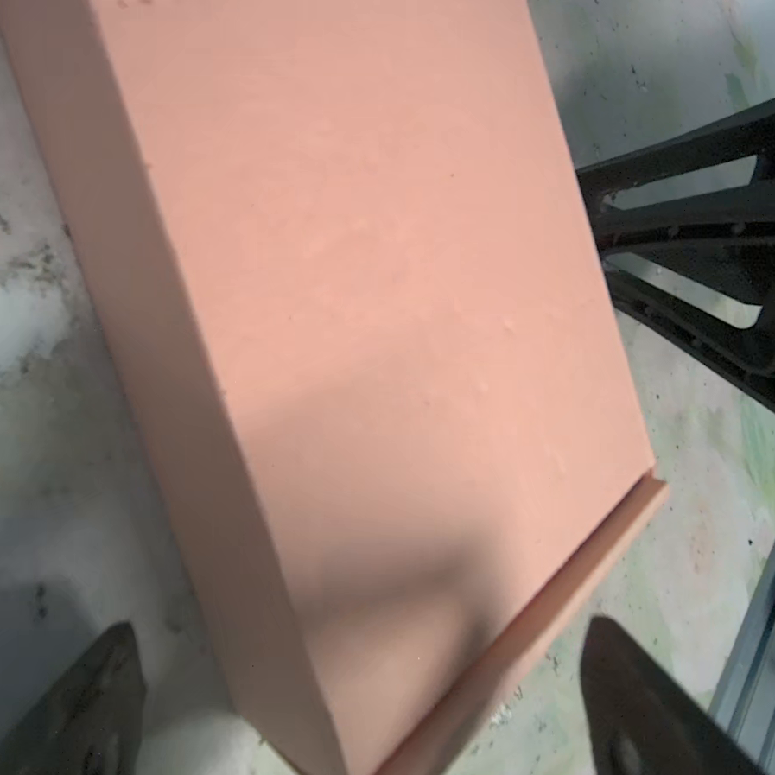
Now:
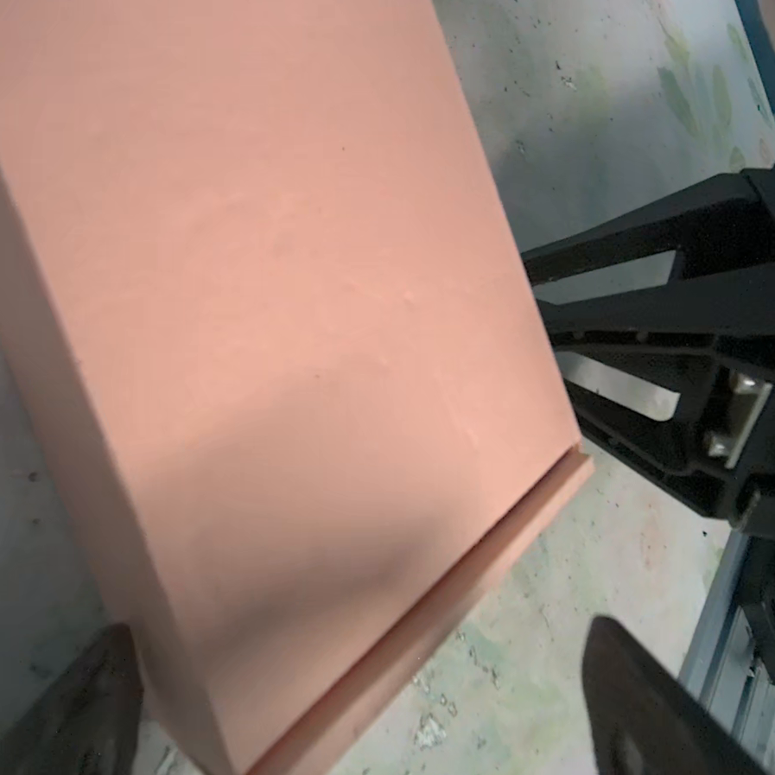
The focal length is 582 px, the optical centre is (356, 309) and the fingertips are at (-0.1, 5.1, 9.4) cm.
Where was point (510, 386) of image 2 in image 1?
[594, 412]
